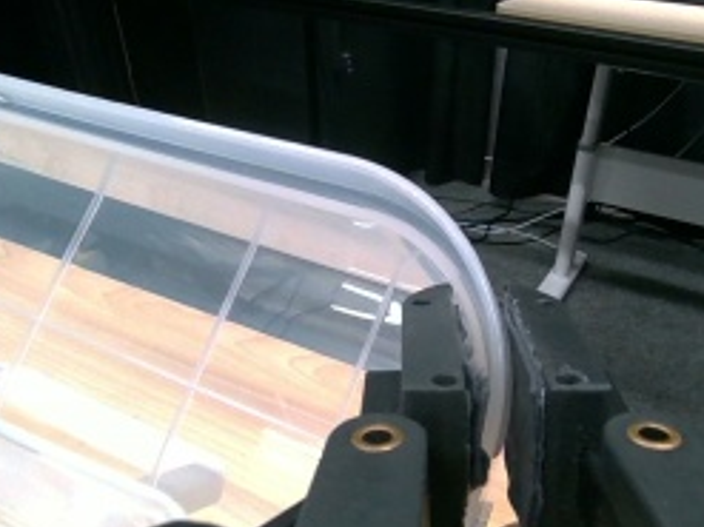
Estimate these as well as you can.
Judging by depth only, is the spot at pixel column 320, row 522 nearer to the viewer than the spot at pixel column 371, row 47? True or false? True
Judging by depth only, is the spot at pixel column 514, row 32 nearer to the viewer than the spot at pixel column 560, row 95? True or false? True
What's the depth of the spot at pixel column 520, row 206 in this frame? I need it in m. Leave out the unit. 1.99
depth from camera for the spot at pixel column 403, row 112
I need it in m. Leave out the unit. 1.90
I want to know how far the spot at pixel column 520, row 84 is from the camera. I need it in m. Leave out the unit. 1.85
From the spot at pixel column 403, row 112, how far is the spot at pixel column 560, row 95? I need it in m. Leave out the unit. 0.47
